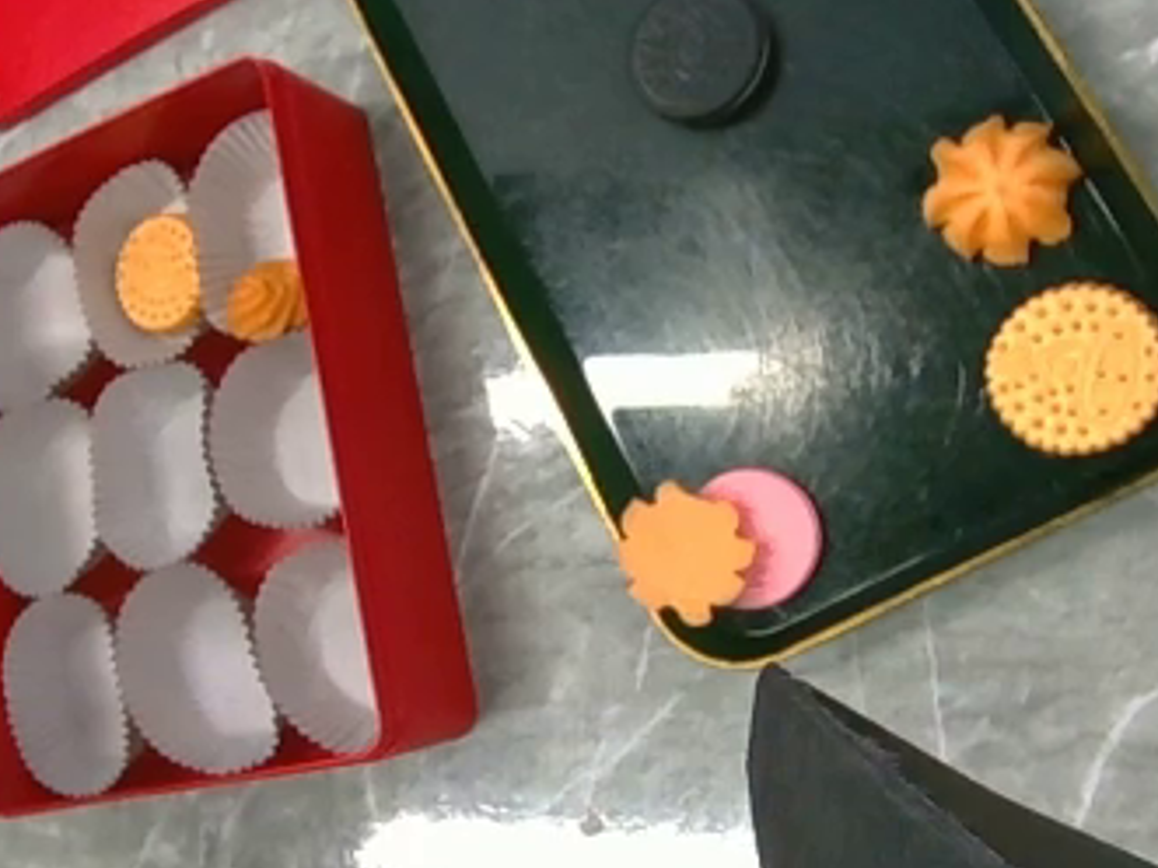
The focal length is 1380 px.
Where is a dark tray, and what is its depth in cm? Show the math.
Location: (736, 295)
Edges: (496, 300), (1028, 3)
Size in the image = √((1028 - 496)² + (300 - 3)²) = 609 px
True size ≈ 18.3 cm
Distance from the camera = focal length · true size / size in the image = 1380 · 18.3 / 609 = 41.5 cm
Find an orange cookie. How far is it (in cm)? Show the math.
Location: (1079, 369)
Edges: (1081, 285), (1081, 453)
Size in the image = 453 - 285 = 168 px
True size ≈ 4.8 cm
Distance from the camera = focal length · true size / size in the image = 1380 · 4.8 / 168 = 39.4 cm
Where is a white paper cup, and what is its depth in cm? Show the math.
Location: (194, 691)
Edges: (158, 571), (220, 775)
Size in the image = √((220 - 158)² + (775 - 571)²) = 213 px
True size ≈ 8.3 cm
Distance from the camera = focal length · true size / size in the image = 1380 · 8.3 / 213 = 53.8 cm
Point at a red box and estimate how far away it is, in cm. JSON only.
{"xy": [386, 481], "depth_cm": 47.6}
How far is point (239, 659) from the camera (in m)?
0.546
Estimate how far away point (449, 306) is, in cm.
50.5
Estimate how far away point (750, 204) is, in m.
0.448
